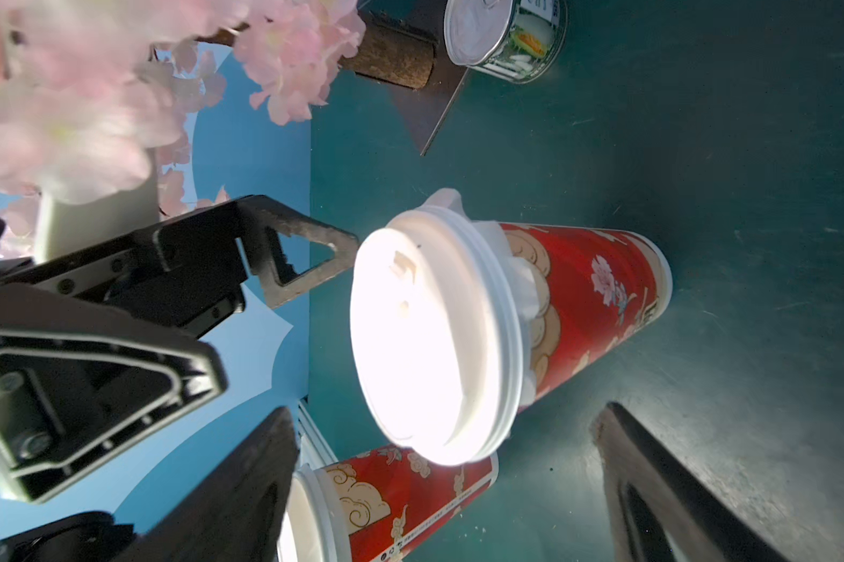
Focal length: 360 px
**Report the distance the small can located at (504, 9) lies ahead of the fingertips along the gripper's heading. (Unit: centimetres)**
Roughly 22.9 cm ahead of the tips.

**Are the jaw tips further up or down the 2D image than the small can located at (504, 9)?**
The jaw tips are further down in the 2D image.

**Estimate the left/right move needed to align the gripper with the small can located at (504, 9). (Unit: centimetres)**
Close to 4.4 cm right.

